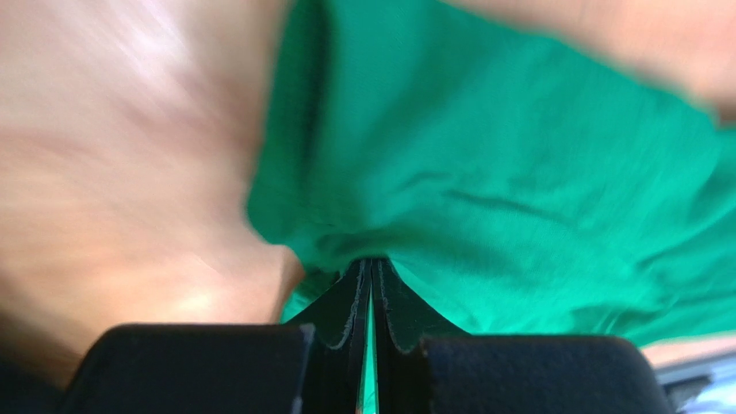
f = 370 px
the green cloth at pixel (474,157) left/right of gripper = right
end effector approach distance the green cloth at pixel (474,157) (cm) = 2.5
